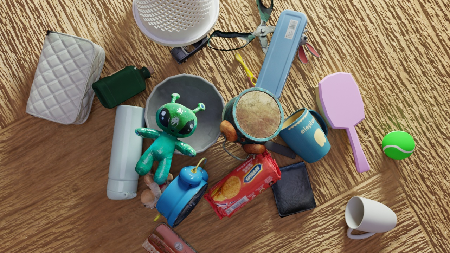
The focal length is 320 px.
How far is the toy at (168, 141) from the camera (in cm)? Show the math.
Edges: (135, 171), (204, 105)
Physical size across the line of sight ≈ 19.7 cm
Size in the image = √((204 − 135)² + (171 − 105)²) = 95 px
Depth = focal length × physical size ÷ size in the image = 320 × 19.7 ÷ 95 = 66.4 cm
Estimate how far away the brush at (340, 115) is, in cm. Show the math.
Edges: (329, 74), (362, 172)
Physical size across the line of sight ≈ 23.4 cm
Size in the image = √((362 − 329)² + (172 − 74)²) = 103 px
Depth = focal length × physical size ÷ size in the image = 320 × 23.4 ÷ 103 = 72.7 cm
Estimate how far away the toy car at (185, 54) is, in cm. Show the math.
Edges: (172, 55), (208, 37)
Physical size across the line of sight ≈ 9.2 cm
Size in the image = √((208 − 172)² + (55 − 37)²) = 40 px
Depth = focal length × physical size ÷ size in the image = 320 × 9.2 ÷ 40 = 73.6 cm
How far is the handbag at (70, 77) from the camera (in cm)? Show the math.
Edges: (77, 36), (53, 121)
Physical size across the line of sight ≈ 19.6 cm
Size in the image = √((77 − 53)² + (121 − 36)²) = 88 px
Depth = focal length × physical size ÷ size in the image = 320 × 19.6 ÷ 88 = 71.3 cm
